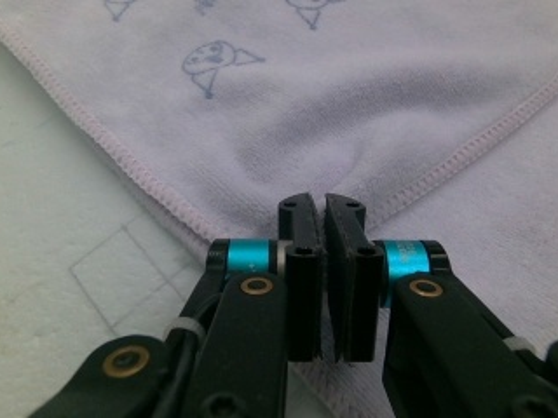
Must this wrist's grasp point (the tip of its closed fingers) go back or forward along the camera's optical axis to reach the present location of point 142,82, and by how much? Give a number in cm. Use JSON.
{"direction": "forward", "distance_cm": 2.1}

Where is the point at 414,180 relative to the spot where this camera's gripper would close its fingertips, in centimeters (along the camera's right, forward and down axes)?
(2.9, -0.3, -1.6)

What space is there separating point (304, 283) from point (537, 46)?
0.15 m

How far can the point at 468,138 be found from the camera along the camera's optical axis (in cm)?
12.2

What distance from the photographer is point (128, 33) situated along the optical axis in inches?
5.85

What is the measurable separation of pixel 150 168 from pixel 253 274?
5.4 cm

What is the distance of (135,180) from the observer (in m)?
0.11

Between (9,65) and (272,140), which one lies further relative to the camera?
(9,65)

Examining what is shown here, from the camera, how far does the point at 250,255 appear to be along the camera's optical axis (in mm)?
81

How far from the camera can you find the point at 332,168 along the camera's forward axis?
0.375 feet

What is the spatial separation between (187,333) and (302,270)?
2.5cm

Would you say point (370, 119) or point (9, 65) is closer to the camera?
point (370, 119)

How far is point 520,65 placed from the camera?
0.480 feet

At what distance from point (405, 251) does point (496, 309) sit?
43mm

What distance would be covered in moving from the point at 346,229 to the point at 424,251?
0.68 inches

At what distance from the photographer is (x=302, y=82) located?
0.13 m

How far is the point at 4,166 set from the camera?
0.429 ft

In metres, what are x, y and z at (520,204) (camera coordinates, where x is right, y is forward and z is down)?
(0.068, 0.106, -0.001)

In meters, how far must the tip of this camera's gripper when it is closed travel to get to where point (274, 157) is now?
0.03

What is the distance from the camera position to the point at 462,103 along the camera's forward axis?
0.438 ft

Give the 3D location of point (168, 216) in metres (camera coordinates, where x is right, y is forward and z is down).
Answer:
(-0.031, 0.105, 0.002)

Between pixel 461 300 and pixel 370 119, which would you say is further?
pixel 370 119

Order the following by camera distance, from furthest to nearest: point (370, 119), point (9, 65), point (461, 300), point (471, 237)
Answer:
point (9, 65) > point (370, 119) > point (471, 237) > point (461, 300)

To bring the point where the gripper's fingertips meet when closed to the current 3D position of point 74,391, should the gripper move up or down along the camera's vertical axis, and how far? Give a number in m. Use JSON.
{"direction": "down", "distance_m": 0.017}

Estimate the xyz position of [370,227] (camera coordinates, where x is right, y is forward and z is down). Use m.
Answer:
(0.025, 0.103, 0.005)

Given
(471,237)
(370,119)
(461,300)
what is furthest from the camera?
(370,119)

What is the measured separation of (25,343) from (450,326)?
0.357 feet
